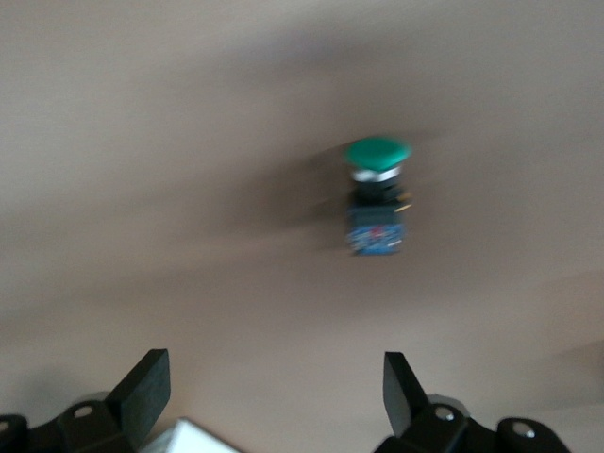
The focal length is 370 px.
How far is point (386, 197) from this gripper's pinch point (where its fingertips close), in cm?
13.1

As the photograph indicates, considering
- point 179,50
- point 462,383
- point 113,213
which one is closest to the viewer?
point 179,50

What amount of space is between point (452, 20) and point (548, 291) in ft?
0.752

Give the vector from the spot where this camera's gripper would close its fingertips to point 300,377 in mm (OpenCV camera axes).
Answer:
(7, 97, 216)

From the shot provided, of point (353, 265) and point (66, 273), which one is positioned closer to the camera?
point (353, 265)

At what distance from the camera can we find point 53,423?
0.349ft

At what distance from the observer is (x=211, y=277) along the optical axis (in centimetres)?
32.2

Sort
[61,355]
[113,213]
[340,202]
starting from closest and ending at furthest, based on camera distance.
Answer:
[340,202]
[113,213]
[61,355]

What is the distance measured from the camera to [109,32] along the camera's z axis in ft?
0.755

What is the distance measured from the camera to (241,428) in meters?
0.433

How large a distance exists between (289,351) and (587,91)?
12.33 inches

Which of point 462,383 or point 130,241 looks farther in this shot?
point 462,383

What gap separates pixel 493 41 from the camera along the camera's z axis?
0.711ft

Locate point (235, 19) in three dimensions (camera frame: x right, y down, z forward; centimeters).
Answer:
(-4.2, -12.8, 22.2)

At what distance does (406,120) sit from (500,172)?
7.8cm

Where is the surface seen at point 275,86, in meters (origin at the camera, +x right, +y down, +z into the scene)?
(-0.019, -0.093, 0.239)

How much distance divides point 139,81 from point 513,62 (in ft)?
0.789

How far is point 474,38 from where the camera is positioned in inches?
8.53

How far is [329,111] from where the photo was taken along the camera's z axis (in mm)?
244

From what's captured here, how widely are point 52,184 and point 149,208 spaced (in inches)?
3.10

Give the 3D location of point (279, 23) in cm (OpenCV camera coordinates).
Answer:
(-1.5, -12.5, 22.1)

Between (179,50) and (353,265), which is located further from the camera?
(353,265)

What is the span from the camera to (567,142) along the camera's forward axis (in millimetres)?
242

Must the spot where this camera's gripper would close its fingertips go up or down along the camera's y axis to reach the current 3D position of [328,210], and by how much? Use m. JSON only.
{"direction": "up", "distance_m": 0.073}

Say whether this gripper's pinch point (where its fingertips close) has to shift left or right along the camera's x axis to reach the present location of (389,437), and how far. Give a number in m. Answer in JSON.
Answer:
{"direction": "right", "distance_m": 0.031}

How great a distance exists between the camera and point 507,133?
242 millimetres

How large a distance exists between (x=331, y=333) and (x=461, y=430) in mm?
251
